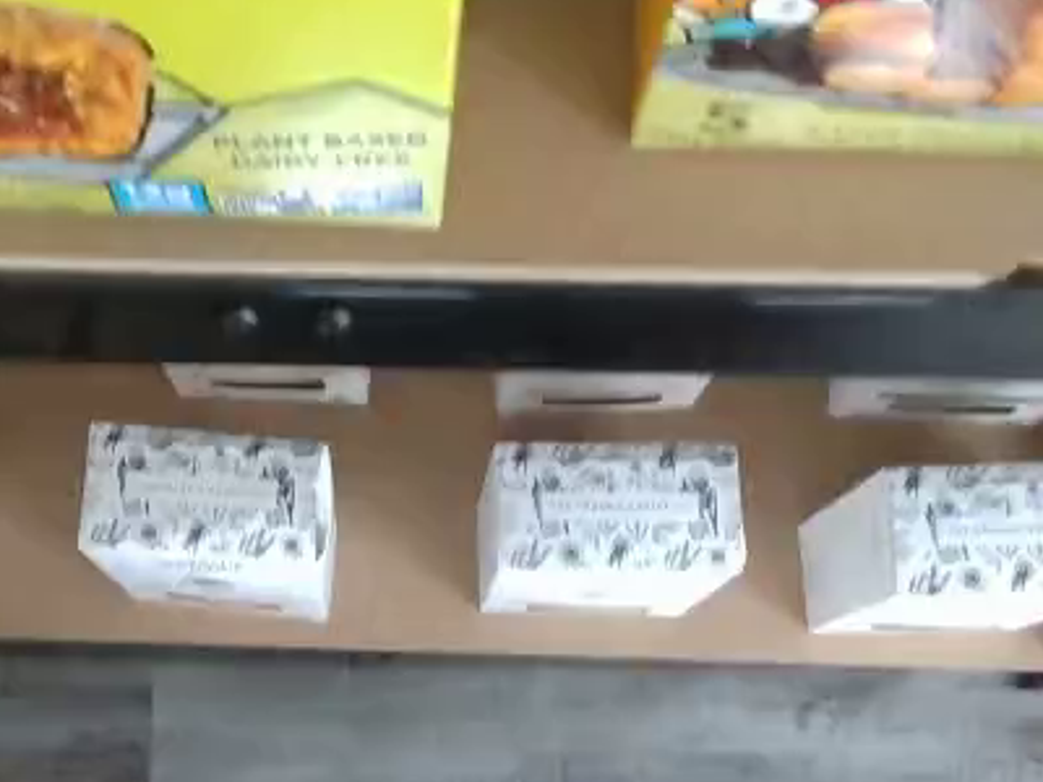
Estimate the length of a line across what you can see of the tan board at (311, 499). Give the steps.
Real span: about 14.6 cm
Edge pixels: (307, 644), (314, 410)
Apparent span = sqrt((314 - 307)^2 + (644 - 410)^2) = 234 px
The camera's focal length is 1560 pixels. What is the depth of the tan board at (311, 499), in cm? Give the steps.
Depth = focal length * real span / apparent span = 1560 * 14.6 / 234 = 97.3 cm
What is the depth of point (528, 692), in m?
1.005
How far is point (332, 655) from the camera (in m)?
1.014
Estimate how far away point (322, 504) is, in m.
0.784
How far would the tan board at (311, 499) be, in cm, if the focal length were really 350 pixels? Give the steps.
Depth = focal length * real span / apparent span = 350 * 14.6 / 234 = 21.8 cm
